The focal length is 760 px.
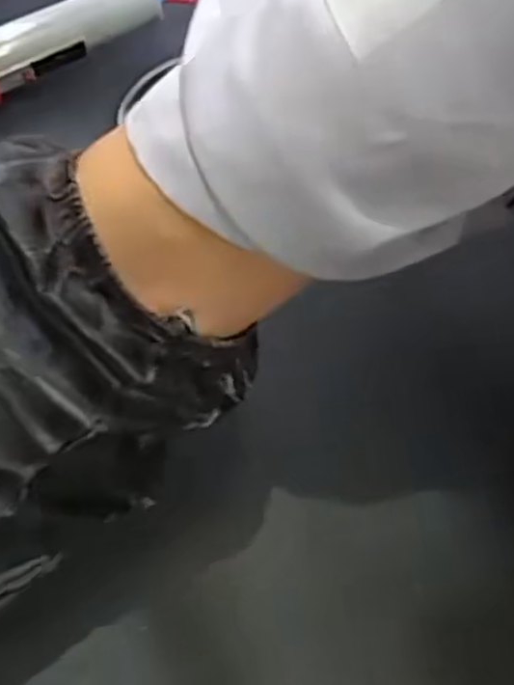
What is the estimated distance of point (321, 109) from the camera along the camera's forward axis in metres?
0.17

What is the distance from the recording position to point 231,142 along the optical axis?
182 mm

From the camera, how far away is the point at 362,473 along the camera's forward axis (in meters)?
0.33

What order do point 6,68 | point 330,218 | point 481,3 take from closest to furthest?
point 481,3
point 330,218
point 6,68

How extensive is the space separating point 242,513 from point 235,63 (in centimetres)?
19.6

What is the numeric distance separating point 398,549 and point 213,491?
0.254ft

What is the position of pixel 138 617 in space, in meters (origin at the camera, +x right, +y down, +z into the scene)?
(-0.046, 0.104, 0.301)

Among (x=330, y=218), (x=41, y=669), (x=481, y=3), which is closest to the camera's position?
(x=481, y=3)

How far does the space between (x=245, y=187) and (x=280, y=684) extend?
197mm

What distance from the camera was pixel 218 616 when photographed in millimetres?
305

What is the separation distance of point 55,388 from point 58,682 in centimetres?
14.1

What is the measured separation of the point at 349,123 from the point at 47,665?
0.749ft

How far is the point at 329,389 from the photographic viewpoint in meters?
0.33

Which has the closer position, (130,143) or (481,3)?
(481,3)

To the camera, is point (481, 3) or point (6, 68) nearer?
point (481, 3)

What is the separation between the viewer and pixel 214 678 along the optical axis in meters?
0.30

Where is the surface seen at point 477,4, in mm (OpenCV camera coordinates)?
(46, -71, 154)

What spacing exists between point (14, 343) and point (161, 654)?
154mm

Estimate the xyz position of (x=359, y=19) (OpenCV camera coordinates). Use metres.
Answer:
(0.022, -0.071, 0.162)

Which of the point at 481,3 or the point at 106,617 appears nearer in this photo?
the point at 481,3

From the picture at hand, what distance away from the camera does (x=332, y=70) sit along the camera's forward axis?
16.7 centimetres

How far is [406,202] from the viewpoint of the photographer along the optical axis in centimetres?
19.1

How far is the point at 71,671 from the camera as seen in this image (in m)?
0.29
